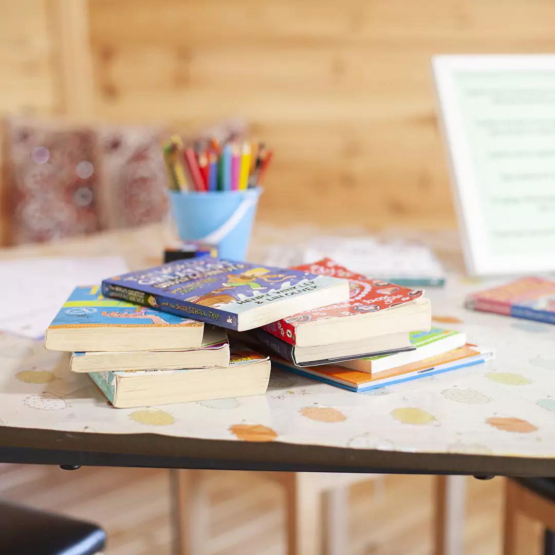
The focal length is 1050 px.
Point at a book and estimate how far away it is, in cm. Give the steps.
Location: (227, 291)
Edges: (102, 286), (347, 295)
Size in the image = √((347 − 102)² + (295 − 286)²) = 245 px
Actual size ≈ 20.8 cm
Depth = focal length × actual size ÷ size in the image = 1050 × 20.8 ÷ 245 = 89.1 cm
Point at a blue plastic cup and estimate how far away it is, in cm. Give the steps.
Location: (216, 218)
Edges: (172, 208), (252, 227)
Size in the image = √((252 − 172)² + (227 − 208)²) = 82 px
Actual size ≈ 9.7 cm
Depth = focal length × actual size ÷ size in the image = 1050 × 9.7 ÷ 82 = 124.2 cm
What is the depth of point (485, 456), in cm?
77.0
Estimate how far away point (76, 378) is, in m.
0.891
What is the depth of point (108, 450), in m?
0.797
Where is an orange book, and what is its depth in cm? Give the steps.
Location: (393, 373)
Edges: (273, 362), (493, 356)
Size in the image = √((493 − 273)² + (362 − 356)²) = 220 px
Actual size ≈ 18.5 cm
Depth = focal length × actual size ÷ size in the image = 1050 × 18.5 ÷ 220 = 88.3 cm
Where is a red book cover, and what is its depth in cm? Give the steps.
Location: (353, 307)
Edges: (262, 327), (422, 291)
Size in the image = √((422 − 262)² + (327 − 291)²) = 164 px
Actual size ≈ 14.0 cm
Depth = focal length × actual size ÷ size in the image = 1050 × 14.0 ÷ 164 = 89.6 cm
